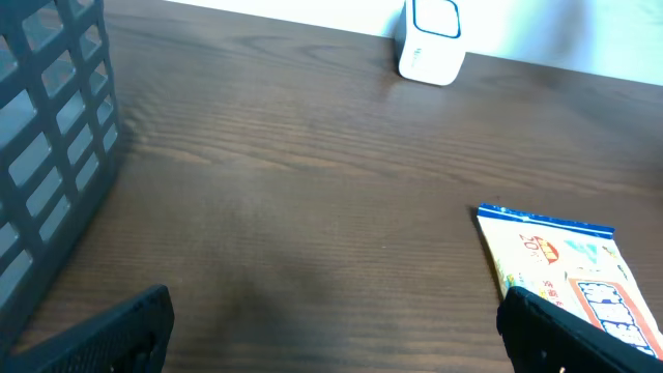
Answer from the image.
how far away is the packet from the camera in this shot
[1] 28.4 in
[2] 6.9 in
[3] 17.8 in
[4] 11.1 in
[4]
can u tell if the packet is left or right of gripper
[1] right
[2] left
[1]
